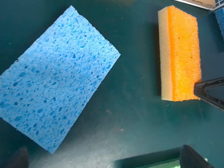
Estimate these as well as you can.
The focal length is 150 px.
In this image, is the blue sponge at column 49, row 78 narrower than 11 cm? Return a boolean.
True
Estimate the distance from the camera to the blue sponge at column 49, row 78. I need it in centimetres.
Looks like 14.4 cm.
